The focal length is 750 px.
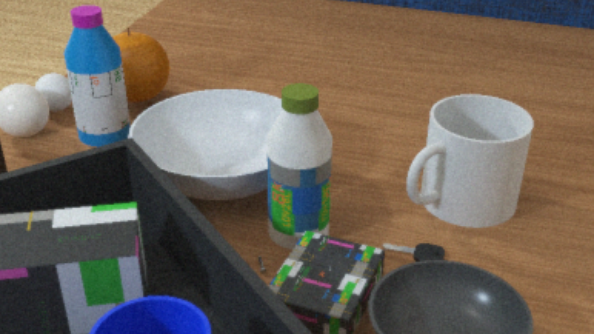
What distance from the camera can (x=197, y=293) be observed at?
60.3cm

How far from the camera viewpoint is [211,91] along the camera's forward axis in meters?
0.797

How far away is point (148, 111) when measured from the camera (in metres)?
0.759

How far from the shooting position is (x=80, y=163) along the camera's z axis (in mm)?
644

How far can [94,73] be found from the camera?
76.0 cm

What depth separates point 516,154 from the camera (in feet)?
2.145

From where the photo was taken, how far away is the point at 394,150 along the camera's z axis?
80.4 cm

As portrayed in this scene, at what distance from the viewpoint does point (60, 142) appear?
0.812 metres

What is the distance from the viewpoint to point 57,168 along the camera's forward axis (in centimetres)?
63.4
